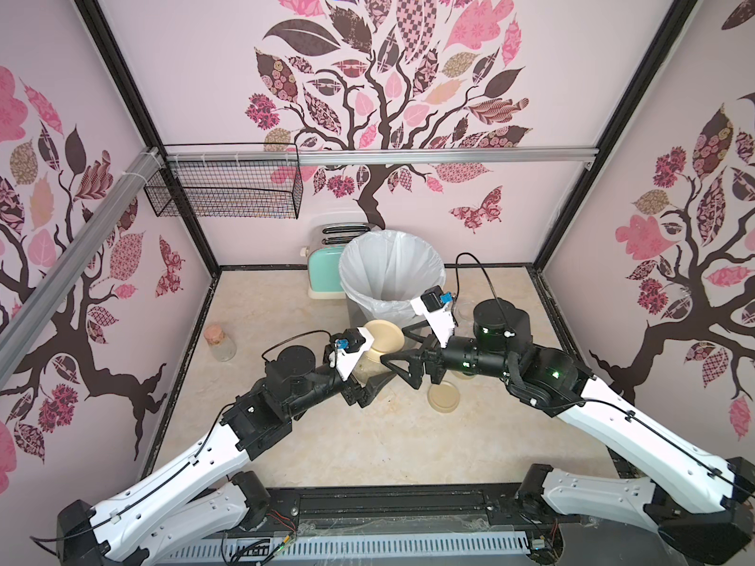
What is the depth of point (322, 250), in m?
1.026
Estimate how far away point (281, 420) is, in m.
0.541
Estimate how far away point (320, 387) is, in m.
0.567
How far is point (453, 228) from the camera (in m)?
1.174
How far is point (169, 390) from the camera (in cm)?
98.7
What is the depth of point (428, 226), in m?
1.177
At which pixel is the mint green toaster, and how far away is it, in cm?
(324, 258), 102.5 cm
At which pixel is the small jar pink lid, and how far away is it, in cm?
(221, 345), 93.8 cm
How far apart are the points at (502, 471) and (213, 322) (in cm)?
91.2
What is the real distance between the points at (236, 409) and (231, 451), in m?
0.061
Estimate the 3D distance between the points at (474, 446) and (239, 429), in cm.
60.2
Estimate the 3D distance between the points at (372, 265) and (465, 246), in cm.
39.5
